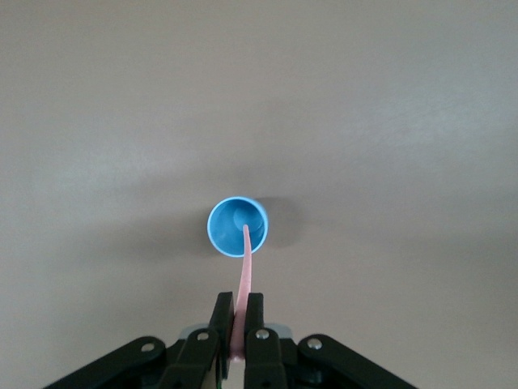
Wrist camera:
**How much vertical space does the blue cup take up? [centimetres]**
Approx. 9.5 cm.

